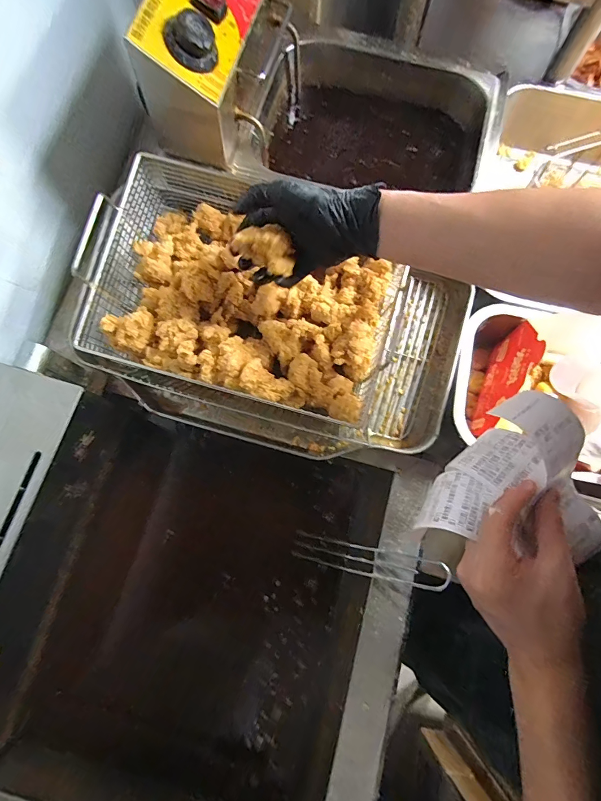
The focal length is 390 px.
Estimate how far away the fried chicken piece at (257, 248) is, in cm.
40.3
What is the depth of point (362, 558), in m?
0.522
